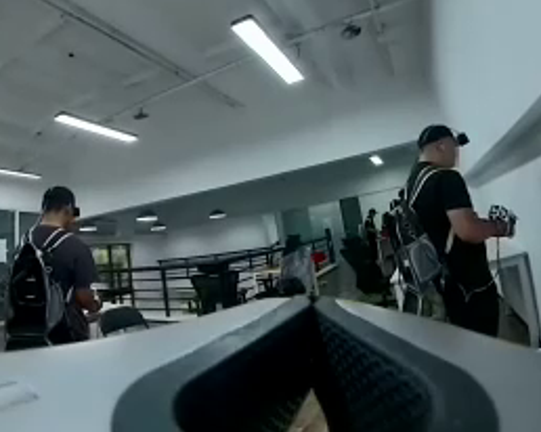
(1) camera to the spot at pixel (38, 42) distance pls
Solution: 311.1 cm
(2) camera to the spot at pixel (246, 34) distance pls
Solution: 243.6 cm
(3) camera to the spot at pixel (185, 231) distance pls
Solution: 692.1 cm
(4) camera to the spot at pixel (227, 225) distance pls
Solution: 641.3 cm
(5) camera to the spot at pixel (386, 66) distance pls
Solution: 393.8 cm
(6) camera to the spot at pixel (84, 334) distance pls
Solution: 177.2 cm
